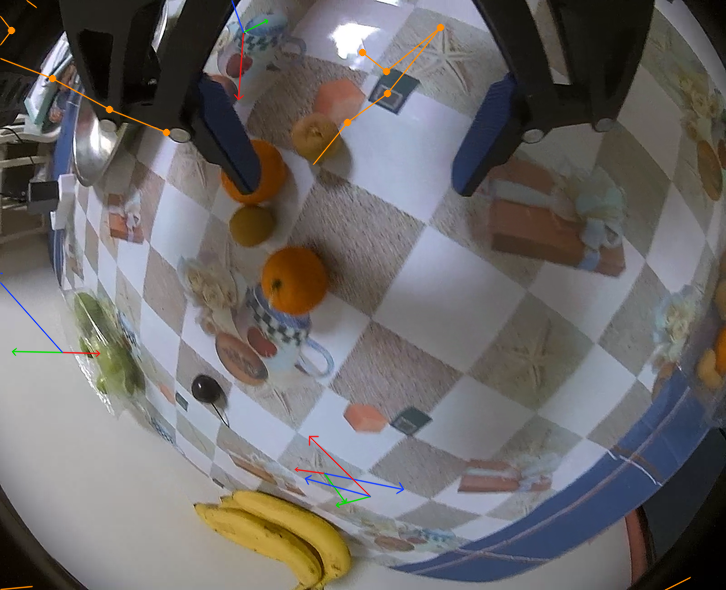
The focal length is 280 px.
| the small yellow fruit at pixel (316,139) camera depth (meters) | 0.124 |
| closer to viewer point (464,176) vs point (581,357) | point (464,176) |
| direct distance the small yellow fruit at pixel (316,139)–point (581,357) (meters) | 0.198 |
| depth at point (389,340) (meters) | 0.159 |
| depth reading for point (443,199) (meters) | 0.134 |
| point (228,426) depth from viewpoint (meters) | 0.222 |
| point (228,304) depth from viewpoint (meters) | 0.186 |
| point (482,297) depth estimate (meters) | 0.139 |
